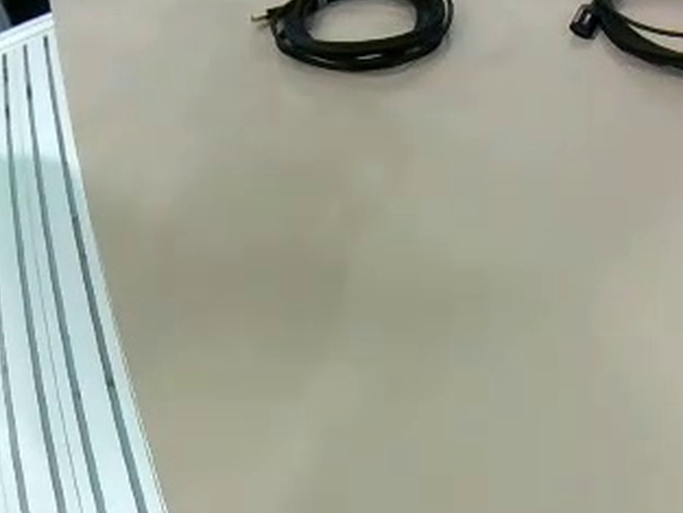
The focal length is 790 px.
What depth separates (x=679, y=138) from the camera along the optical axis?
0.50 m

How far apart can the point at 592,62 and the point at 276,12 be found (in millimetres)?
255

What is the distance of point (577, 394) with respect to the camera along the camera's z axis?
387 millimetres

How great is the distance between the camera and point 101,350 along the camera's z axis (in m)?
0.64

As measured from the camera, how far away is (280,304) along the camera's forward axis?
1.470 ft

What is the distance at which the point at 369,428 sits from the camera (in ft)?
1.28

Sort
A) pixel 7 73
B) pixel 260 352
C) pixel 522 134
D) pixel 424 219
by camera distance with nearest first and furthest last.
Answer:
pixel 260 352
pixel 424 219
pixel 522 134
pixel 7 73

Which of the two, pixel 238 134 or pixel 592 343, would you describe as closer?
pixel 592 343

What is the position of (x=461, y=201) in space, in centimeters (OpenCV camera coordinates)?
(7.4, -3.4, 48.4)

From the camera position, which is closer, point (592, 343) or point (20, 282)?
point (592, 343)

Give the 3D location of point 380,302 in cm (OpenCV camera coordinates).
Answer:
(2.2, 2.5, 44.0)

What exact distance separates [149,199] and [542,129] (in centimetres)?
26.7

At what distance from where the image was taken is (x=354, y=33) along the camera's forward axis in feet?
2.02

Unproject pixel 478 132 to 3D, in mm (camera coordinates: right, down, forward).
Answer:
(92, -85, 523)

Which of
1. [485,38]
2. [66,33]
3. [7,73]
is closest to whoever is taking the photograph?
[485,38]

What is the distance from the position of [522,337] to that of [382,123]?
196mm

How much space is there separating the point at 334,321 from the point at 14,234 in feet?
1.46

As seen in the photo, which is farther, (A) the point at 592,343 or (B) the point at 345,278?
(B) the point at 345,278

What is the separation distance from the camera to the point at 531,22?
60.2 cm

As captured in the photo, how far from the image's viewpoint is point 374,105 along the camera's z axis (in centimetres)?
55.4

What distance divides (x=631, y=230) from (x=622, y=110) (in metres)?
0.11

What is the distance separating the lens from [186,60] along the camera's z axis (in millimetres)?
626

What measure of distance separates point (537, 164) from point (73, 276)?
0.42 m
